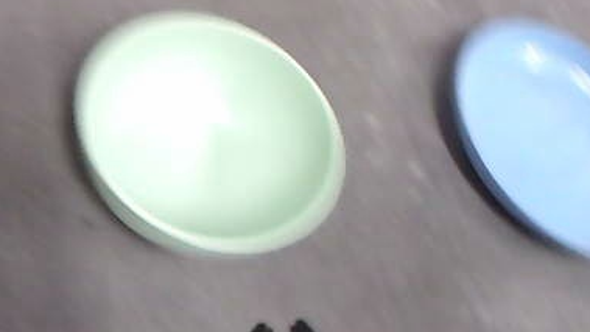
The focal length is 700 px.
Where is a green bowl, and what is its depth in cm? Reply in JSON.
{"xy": [210, 137], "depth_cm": 40.4}
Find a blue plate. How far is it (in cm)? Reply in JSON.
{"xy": [567, 145], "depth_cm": 54.2}
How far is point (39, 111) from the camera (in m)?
0.38
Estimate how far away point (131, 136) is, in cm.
37.9
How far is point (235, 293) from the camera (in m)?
0.38
